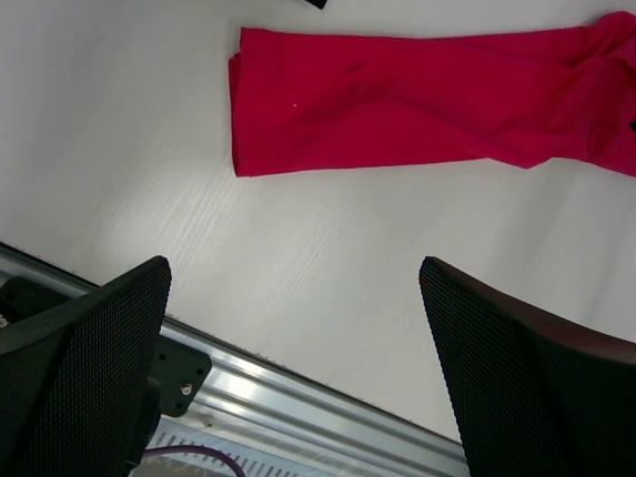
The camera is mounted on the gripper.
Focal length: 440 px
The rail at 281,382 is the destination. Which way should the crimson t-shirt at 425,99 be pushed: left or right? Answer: left
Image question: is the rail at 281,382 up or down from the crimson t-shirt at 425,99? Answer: down
